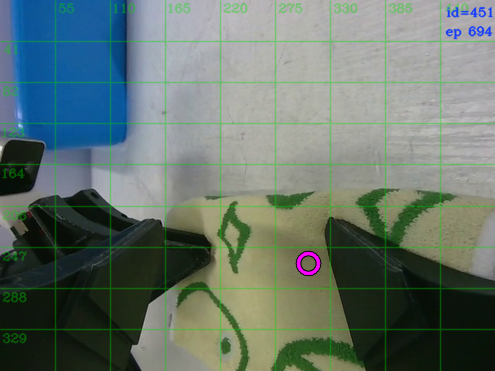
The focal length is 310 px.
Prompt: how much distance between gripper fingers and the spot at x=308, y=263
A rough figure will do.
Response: 2 inches

